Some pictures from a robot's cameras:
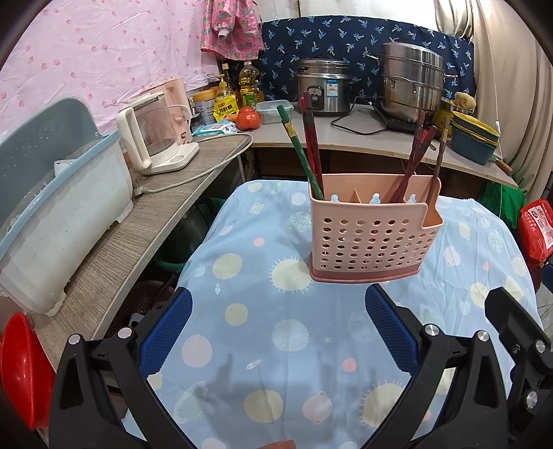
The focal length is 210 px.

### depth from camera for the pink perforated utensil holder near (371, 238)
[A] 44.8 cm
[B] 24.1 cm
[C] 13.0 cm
B

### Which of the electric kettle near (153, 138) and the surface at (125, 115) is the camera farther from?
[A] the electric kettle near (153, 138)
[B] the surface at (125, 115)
A

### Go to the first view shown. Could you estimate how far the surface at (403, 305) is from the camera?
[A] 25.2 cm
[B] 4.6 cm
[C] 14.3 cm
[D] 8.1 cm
A

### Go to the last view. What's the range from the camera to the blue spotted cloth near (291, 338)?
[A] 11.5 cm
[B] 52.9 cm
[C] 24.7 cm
C

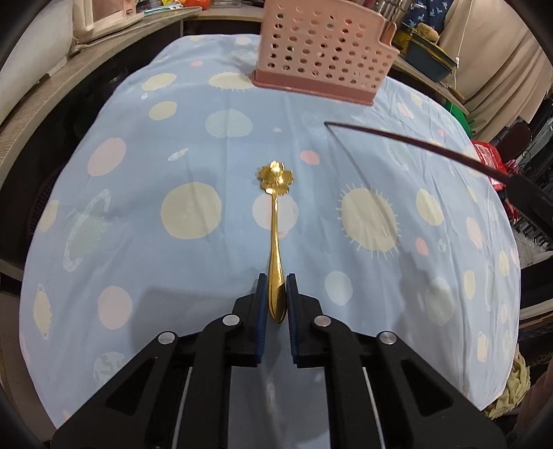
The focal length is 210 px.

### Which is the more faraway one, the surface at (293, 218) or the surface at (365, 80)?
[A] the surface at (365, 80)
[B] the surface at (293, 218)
A

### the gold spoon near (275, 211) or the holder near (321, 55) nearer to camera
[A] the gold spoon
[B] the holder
A

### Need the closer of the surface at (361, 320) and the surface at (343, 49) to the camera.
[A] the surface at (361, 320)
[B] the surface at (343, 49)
A

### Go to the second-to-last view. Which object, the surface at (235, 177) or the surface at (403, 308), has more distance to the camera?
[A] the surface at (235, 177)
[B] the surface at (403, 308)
A

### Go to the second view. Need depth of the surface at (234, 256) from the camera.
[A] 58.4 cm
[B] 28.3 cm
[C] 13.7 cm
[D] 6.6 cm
C

